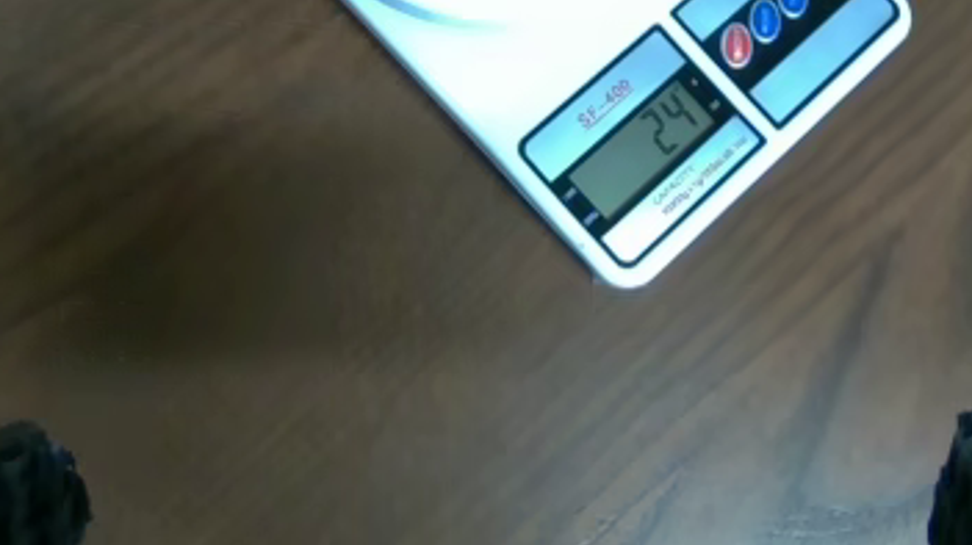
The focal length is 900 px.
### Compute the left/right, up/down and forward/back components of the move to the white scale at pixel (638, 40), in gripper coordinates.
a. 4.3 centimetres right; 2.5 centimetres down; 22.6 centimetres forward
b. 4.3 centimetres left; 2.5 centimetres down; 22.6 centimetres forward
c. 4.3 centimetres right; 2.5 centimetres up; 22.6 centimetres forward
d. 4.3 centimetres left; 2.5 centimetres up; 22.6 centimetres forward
a.

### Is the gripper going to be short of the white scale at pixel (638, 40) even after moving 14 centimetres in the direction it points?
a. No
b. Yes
b.

